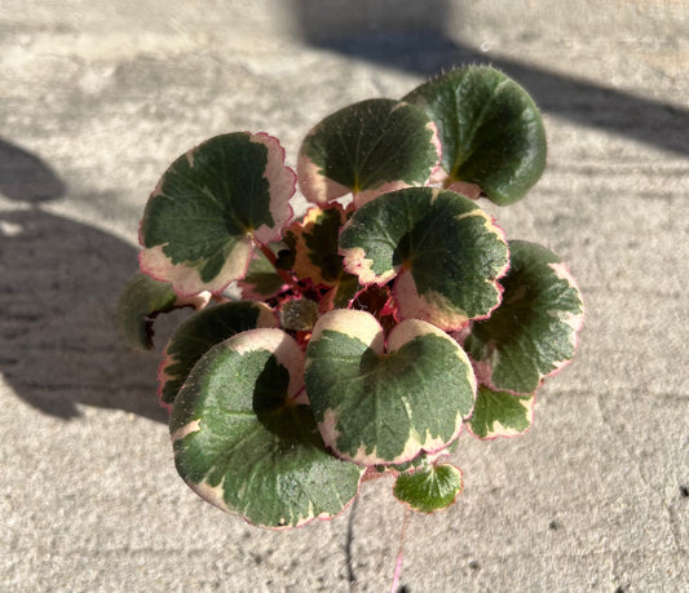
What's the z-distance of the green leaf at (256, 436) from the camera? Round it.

21cm

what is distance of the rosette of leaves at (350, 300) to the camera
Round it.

22cm

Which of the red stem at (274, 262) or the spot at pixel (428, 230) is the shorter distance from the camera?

The spot at pixel (428, 230)

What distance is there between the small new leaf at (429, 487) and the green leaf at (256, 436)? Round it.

5cm

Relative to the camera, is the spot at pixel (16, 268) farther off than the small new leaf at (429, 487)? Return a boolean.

True

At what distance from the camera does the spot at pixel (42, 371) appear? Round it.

30cm

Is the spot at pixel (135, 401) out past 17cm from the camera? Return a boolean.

True

